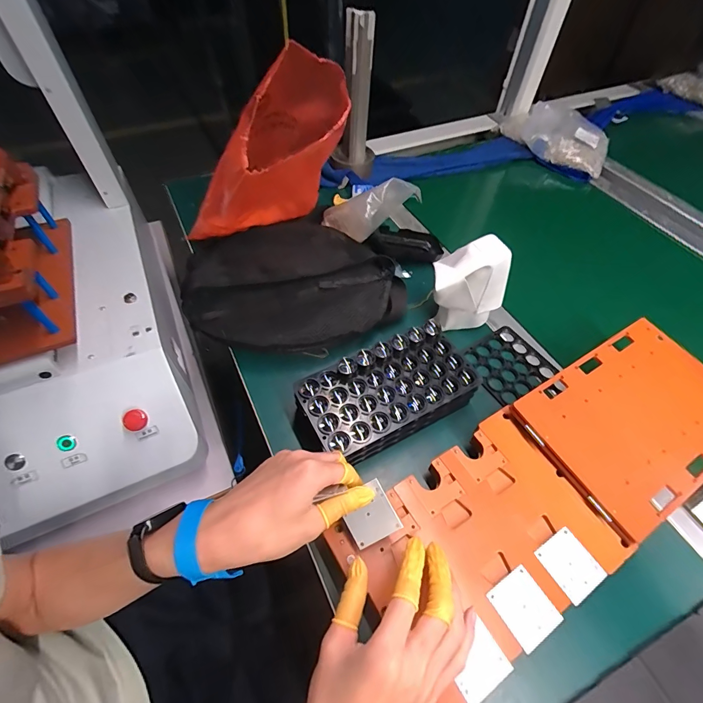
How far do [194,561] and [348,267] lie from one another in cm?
39.9

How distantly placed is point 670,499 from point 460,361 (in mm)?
235

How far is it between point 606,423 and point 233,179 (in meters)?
0.500

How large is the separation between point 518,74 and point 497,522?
3.303 ft

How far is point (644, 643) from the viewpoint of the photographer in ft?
1.067

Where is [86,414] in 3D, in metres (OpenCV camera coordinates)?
(-0.354, 0.084, 0.498)

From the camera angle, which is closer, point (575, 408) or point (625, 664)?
point (625, 664)

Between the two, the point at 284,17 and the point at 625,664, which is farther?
the point at 284,17

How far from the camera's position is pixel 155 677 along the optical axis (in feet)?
1.427

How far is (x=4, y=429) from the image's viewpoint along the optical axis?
474mm

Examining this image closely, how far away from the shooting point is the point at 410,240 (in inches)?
24.28

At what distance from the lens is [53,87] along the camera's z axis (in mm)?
556

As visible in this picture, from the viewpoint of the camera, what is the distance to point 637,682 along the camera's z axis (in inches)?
12.14

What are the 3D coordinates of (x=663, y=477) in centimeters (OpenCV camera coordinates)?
(30.8, 12.5, 36.8)

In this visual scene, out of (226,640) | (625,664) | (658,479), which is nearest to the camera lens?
(625,664)

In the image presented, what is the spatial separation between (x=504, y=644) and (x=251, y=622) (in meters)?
0.372

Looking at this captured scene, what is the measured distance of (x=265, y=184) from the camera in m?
0.452

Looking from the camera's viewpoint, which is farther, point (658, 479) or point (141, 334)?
point (141, 334)

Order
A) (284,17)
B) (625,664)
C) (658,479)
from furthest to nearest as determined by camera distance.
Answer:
(284,17)
(658,479)
(625,664)

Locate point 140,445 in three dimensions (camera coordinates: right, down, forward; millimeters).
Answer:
(-296, 132, 523)

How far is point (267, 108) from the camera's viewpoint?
507 mm

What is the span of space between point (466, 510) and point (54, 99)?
817 mm

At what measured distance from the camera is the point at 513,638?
0.998ft
